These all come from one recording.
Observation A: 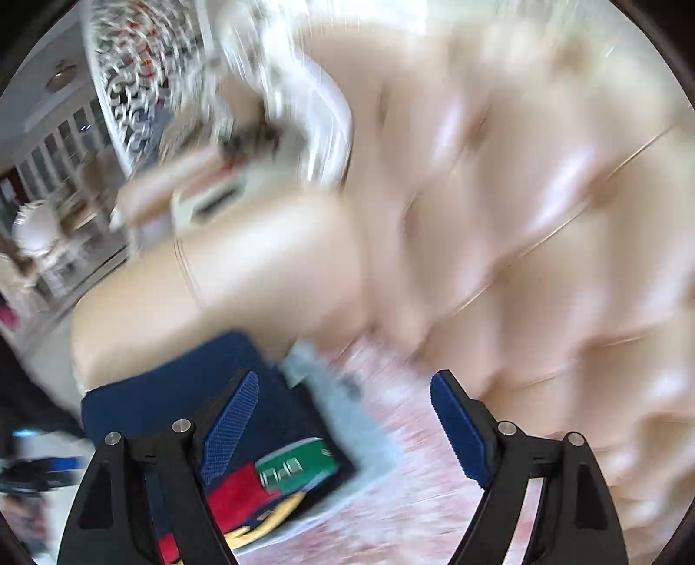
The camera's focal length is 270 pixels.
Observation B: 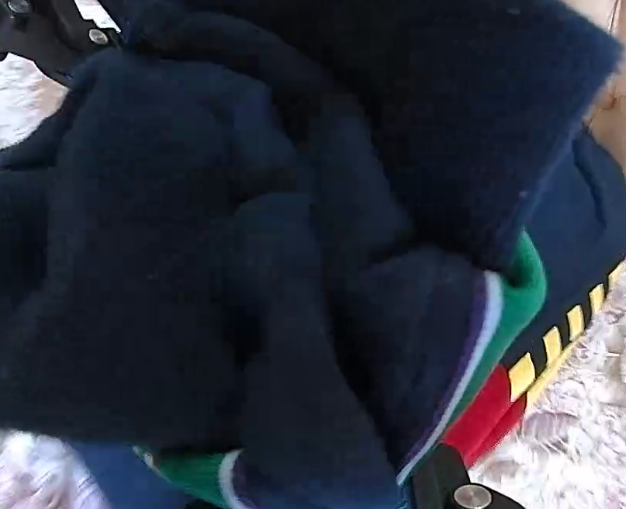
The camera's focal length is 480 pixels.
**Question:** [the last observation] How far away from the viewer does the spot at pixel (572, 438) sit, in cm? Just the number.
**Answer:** 27.5

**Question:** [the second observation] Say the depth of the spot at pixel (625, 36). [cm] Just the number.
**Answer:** 37.8

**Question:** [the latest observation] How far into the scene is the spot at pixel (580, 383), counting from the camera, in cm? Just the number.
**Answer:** 29.7

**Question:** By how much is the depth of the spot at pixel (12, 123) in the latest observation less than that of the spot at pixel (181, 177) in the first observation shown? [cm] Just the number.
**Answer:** 49.7

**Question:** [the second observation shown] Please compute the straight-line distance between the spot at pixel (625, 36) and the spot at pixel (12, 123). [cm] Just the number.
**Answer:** 58.6

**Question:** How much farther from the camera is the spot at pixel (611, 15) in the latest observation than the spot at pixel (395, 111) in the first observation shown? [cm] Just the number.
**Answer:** 10.3

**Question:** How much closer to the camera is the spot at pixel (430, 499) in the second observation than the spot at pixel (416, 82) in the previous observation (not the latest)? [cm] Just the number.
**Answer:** 16.1

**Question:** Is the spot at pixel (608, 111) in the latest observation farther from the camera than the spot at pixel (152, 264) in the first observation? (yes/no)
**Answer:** Yes

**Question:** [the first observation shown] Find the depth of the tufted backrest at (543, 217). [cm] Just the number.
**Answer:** 19.9

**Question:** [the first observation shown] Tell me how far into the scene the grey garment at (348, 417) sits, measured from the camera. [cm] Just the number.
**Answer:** 30.9

